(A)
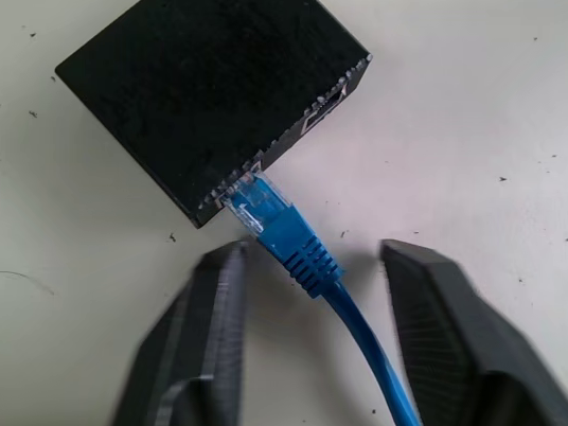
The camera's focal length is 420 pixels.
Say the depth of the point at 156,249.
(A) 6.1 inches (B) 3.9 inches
B
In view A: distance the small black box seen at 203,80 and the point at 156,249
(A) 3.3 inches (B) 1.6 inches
B
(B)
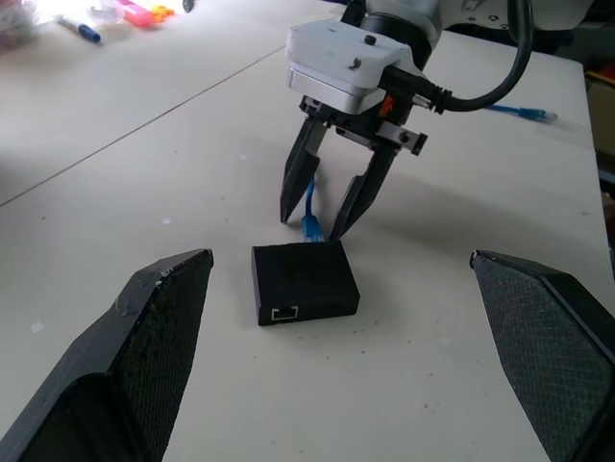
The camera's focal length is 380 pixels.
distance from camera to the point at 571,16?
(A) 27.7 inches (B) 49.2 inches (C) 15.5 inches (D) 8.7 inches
D
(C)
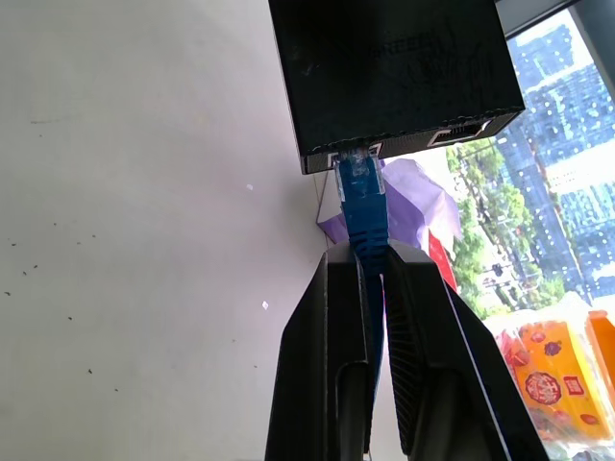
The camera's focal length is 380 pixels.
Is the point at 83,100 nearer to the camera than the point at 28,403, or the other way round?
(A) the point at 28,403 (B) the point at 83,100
A
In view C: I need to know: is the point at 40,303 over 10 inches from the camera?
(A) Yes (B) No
B
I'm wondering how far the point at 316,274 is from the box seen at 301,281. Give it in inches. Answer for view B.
0.4 inches.
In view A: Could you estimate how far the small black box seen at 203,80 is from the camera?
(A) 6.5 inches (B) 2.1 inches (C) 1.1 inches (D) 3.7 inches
D
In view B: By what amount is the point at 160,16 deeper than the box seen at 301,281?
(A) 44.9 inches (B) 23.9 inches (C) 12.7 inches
C
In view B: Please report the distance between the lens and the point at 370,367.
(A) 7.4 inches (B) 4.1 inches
A
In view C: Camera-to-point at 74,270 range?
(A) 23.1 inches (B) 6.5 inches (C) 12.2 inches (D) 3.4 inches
B
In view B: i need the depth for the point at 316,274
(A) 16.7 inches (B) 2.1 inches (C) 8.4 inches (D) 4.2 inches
C
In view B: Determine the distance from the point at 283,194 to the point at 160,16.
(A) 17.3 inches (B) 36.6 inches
A
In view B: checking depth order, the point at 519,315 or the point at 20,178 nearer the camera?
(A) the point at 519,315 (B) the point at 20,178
A
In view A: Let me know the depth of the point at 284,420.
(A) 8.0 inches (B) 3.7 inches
B
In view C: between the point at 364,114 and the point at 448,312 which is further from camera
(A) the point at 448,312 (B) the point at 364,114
B
